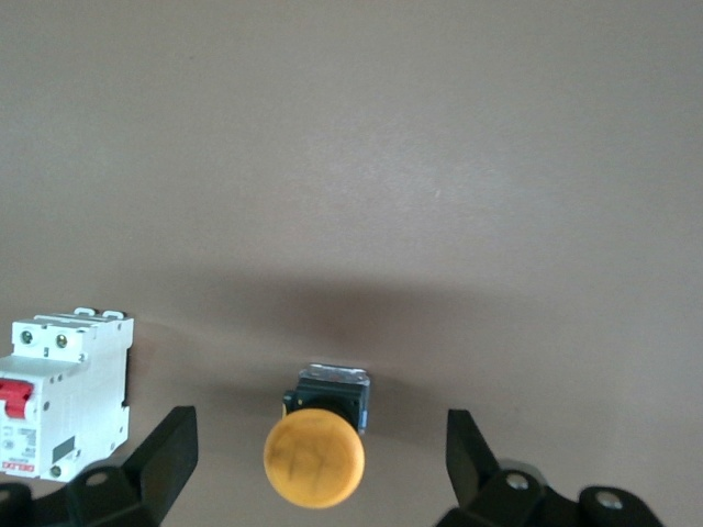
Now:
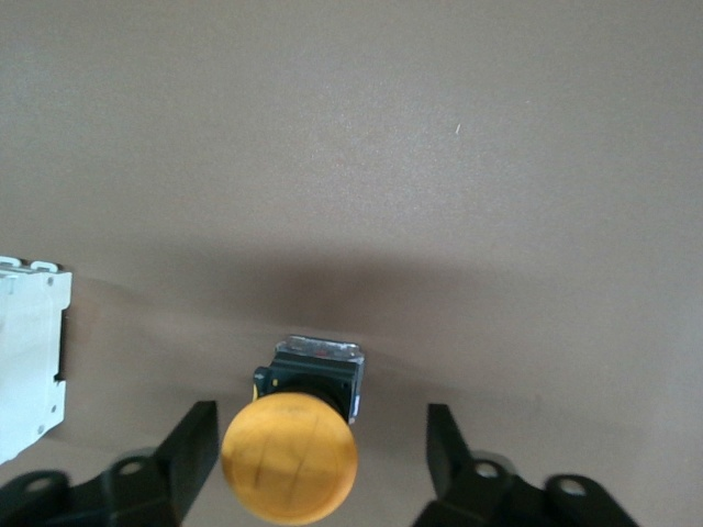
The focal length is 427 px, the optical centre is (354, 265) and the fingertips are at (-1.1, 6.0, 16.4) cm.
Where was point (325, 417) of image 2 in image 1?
[339, 427]
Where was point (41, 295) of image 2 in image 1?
[113, 338]
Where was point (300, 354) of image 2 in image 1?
[318, 379]
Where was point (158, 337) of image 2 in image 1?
[203, 367]
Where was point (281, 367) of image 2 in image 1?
[304, 390]
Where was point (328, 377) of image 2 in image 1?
[341, 396]
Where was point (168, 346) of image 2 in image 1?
[211, 374]
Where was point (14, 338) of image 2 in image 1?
[96, 374]
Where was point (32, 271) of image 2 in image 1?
[106, 319]
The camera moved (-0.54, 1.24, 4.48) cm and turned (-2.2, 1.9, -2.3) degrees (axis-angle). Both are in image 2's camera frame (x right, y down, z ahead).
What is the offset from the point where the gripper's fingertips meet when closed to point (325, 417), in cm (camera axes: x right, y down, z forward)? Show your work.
Match in image 1: (339, 427)
Lens distortion: small, but the shift is too small to rely on once the turn is undone
Depth ≈ 11.9 cm
Right of the camera = (x - centre x) × depth / focal length = (325 - 354) × 11.9 / 427 = -0.8 cm
Down from the camera = (y - centre y) × depth / focal length = (417 - 265) × 11.9 / 427 = 4.2 cm
From the fingertips = (right, down, depth) - fingertips = (-0.8, 4.2, 11.9) - (-1.1, 6.0, 16.4) = (0.3, -1.8, -4.5) cm
Between the fingers? no
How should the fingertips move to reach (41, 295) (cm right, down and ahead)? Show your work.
Match in image 1: (113, 338)
Lens distortion: small
Without the rotation = (113, 338) rotated by (2.2, -1.9, 2.3) degrees = (93, 312)
Parallax in x = 93 - 41 = 52 px
Pixels from centre = 93 - 354 = -261 px
Depth = (focal length × move right - pixels from centre × move ahead) / parallax = (427 × (-0.54) - (-261) × 4.48) / 52 = (-230.58 - (-1169.28)) / 52 = 938.7 / 52 = 18.1 cm
Right of the camera ≈ -13.5 cm
Down from the camera ≈ 1.3 cm
From the fingertips = (right, down, depth) - fingertips = (-13.5, 1.3, 18.1) - (-1.1, 6.0, 16.4) = (-12.4, -4.7, 1.7) cm
Between the fingers? no
